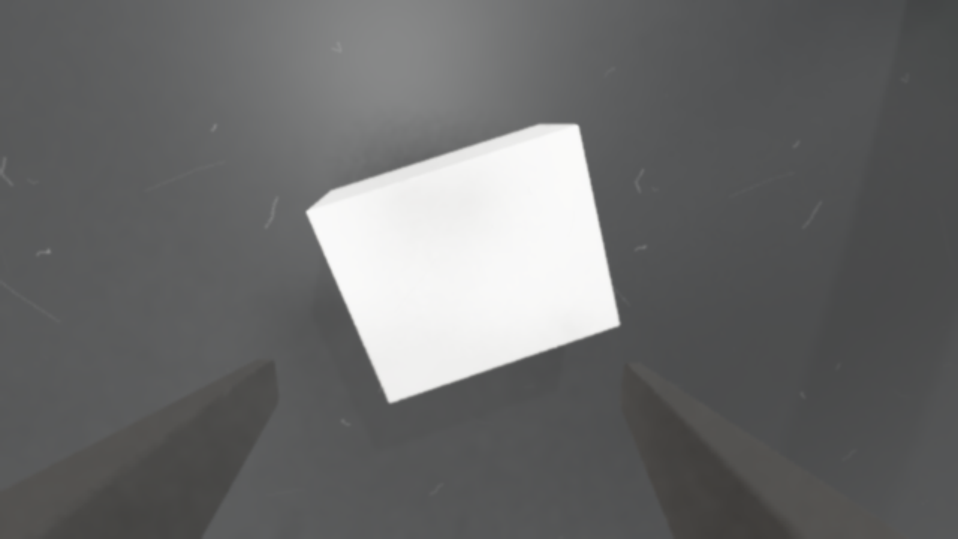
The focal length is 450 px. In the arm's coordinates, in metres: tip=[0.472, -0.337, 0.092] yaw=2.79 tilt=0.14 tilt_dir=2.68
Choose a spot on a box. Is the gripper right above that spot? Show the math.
Box: pixel (470, 258)
Where the gripper would land: (435, 282)
Gap right in the image ≈ 0.015 m
Gap up in the image ≈ 0.010 m
Image right, in the arm's axes = (cos(yaw), sin(yaw)) = (cos(2.79), sin(2.79)) = (-0.939, 0.344)
Image up, in the arm's axes = (-sin(yaw), cos(yaw)) = (-0.344, -0.939)
Move = gap right * image right + gap up * image up = 0.015 * (-0.939, 0.344) + 0.010 * (-0.344, -0.939) = (-0.018, -0.004) m
Target = tip + move = (0.472, -0.337) + (-0.018, -0.004) = (0.454, -0.341) m
Length of the move = sqrt((-0.018)^2 + (-0.004)^2) = 0.018 m
Lined up (within 0.02 m)? 0.018 < 0.02, so yes
